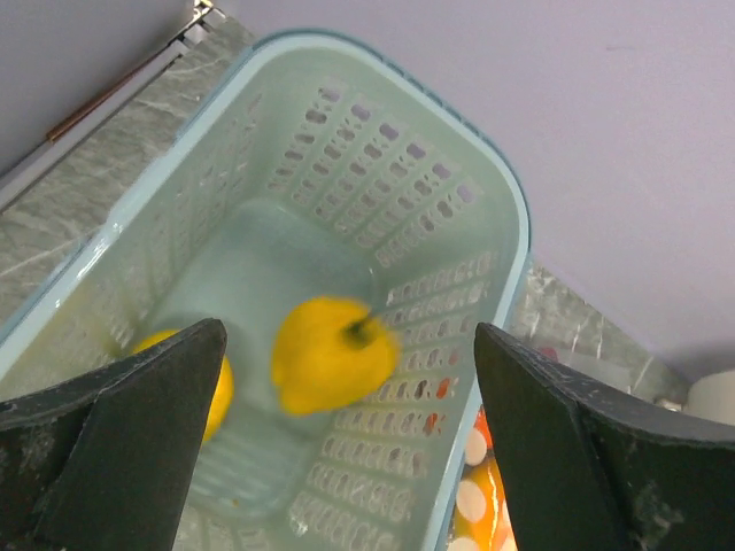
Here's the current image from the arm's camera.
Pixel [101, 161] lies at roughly 347 mm from the camera.
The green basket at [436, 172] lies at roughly 301 mm from the camera.
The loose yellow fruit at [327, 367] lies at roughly 281 mm from the camera.
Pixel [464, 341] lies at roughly 266 mm from the camera.
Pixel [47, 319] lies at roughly 163 mm from the camera.
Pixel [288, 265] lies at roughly 383 mm from the camera.
